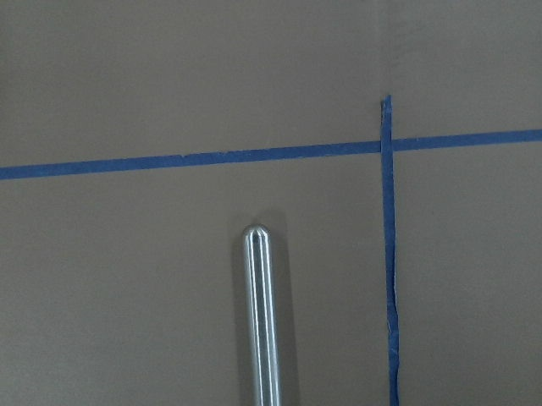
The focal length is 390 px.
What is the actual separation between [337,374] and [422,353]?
0.252ft

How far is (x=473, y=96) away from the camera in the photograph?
32.2cm

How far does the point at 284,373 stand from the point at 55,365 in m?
0.196

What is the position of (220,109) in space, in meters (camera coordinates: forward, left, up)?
(0.314, 0.040, 0.076)

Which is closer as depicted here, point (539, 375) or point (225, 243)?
point (225, 243)

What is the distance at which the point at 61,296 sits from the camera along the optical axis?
32.8cm

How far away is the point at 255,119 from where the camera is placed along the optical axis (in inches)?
12.44

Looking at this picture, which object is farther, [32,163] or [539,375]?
[539,375]

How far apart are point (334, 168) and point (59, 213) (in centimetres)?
22.6

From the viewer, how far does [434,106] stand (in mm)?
322

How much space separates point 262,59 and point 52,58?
6.39 inches

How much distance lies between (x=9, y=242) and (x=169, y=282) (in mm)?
133

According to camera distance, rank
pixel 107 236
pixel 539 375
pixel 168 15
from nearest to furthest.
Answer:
1. pixel 168 15
2. pixel 107 236
3. pixel 539 375

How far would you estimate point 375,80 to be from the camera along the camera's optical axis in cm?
31.7

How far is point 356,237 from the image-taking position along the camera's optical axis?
1.090 feet

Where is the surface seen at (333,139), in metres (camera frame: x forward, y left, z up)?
(0.321, -0.050, 0.054)

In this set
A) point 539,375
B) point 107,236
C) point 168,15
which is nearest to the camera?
point 168,15

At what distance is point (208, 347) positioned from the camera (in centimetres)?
33.9

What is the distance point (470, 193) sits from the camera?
13.05 inches

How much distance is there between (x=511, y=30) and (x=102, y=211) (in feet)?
1.192

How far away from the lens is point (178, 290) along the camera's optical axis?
0.332 metres

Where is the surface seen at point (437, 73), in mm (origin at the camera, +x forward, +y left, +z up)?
(319, -134, 107)

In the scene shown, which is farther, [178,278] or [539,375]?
[539,375]
